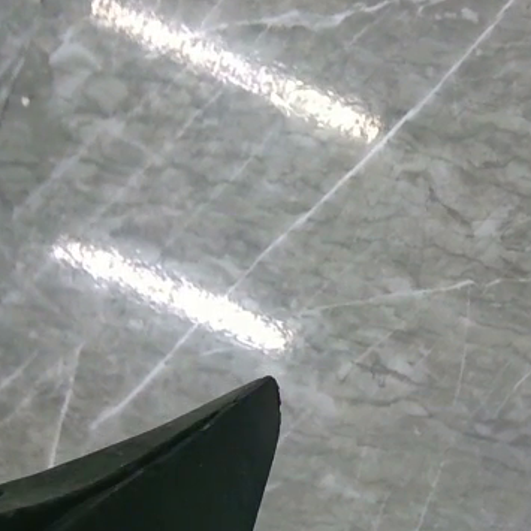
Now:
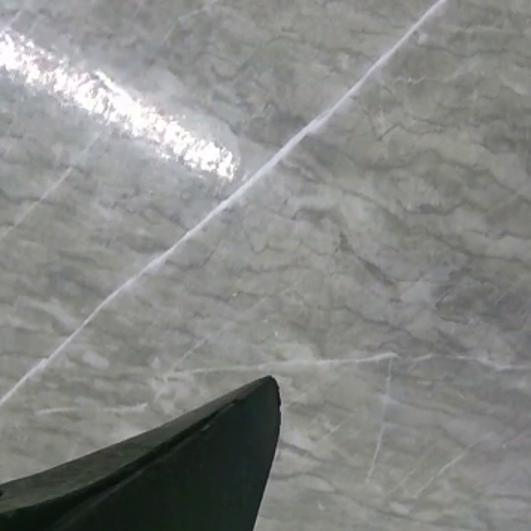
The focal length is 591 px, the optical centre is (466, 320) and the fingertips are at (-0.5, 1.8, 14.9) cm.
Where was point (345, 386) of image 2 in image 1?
[435, 312]
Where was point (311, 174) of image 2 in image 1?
[409, 147]
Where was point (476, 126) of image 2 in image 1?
[517, 104]
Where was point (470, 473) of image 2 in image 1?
out of view
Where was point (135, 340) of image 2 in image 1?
[280, 284]
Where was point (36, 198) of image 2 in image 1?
[226, 180]
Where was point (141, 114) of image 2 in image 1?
[299, 118]
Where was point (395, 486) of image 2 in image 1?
[478, 407]
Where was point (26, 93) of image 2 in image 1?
[229, 111]
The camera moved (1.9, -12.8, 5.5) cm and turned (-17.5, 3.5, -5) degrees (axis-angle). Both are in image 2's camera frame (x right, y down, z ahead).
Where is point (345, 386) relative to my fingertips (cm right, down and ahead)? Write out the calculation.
Same point in image 1: (435, 312)
Lens distortion: small
Corrected for the turn = (435, 312) rotated by (17.5, -3.5, 5) degrees = (405, 120)
Shift in y = 120 − 386 = -266 px
Pixels from centre = 120 − 320 = -200 px
Depth = (focal length × move down − pixels from centre × move ahead) ÷ shift = (591 × (-12.8) − (-200) × 5.5) ÷ (-266) = (-7564.8 − (-1100)) ÷ (-266) = -6464.8 ÷ (-266) = 24.3 cm
Right of the camera = (x − centre x) × depth ÷ focal length = (345 − 466) × 24.3 ÷ 591 = -5.0 cm
Down from the camera = (y − centre y) × depth ÷ focal length = (386 − 320) × 24.3 ÷ 591 = 2.7 cm
Offset = (right, down, depth) − fingertips = (-5.0, 2.7, 24.3) − (-0.5, 1.8, 14.9) = (-4.5, 0.9, 9.4) cm
Would the fingertips close on that exact spot? no
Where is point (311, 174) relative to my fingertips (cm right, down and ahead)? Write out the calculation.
Same point in image 1: (409, 147)
Lens distortion: small
Corrected for the turn = (409, 147) rotated by (17.5, -3.5, 5) degrees = (387, -85)
Shift in y = -85 − 174 = -259 px
Pixels from centre = -85 − 320 = -405 px
Depth = (focal length × move down − pixels from centre × move ahead) ÷ shift = (591 × (-12.8) − (-405) × 5.5) ÷ (-259) = (-7564.8 − (-2227.5)) ÷ (-259) = -5337.3 ÷ (-259) = 20.6 cm
Right of the camera = (x − centre x) × depth ÷ focal length = (311 − 466) × 20.6 ÷ 591 = -5.4 cm
Down from the camera = (y − centre y) × depth ÷ focal length = (174 − 320) × 20.6 ÷ 591 = -5.1 cm
Offset = (right, down, depth) − fingertips = (-5.4, -5.1, 20.6) − (-0.5, 1.8, 14.9) = (-4.9, -6.9, 5.7) cm
Would the fingertips close on that exact spot? no
